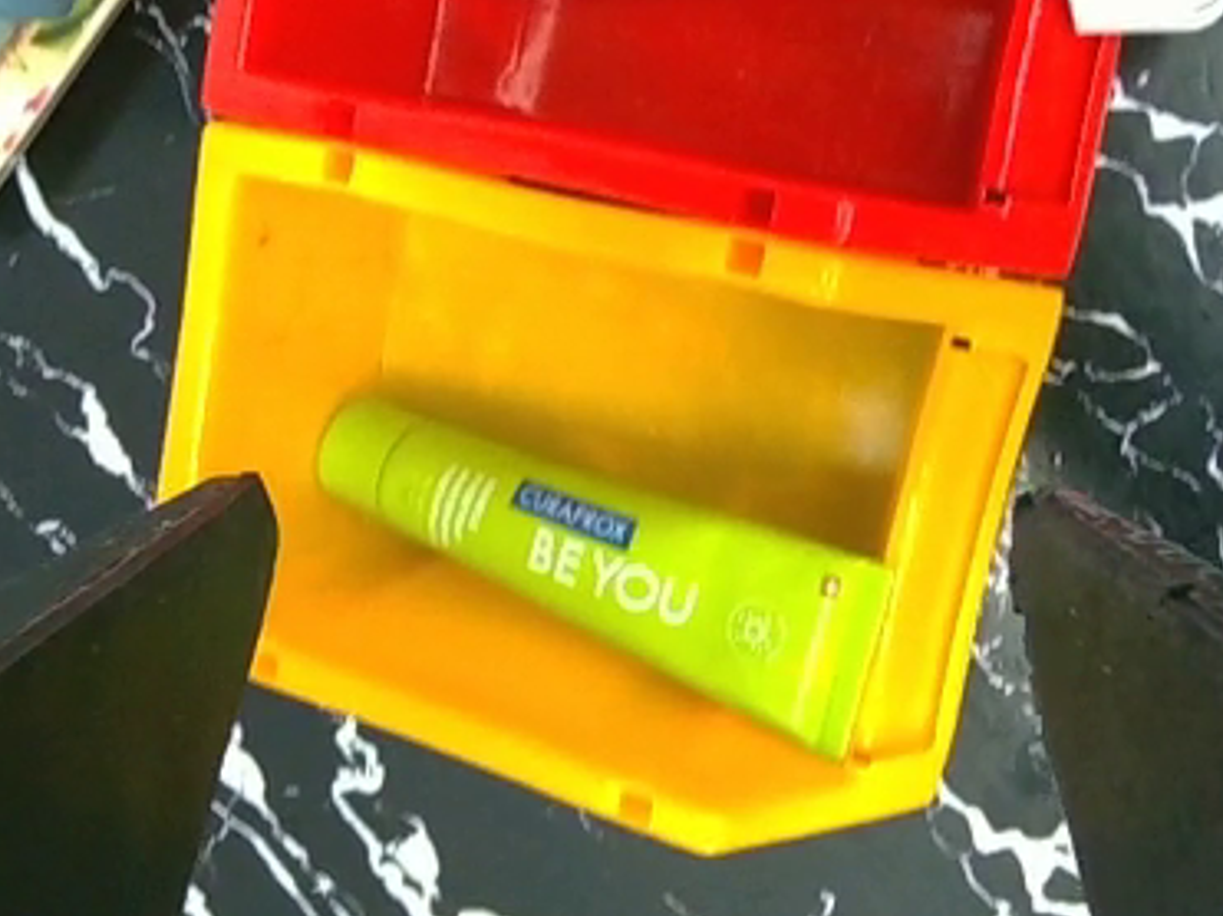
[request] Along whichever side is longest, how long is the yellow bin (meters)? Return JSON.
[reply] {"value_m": 0.18}
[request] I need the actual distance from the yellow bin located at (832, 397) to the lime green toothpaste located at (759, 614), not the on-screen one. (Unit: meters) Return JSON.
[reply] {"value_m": 0.06}
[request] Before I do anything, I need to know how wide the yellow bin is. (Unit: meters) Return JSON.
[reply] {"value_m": 0.12}
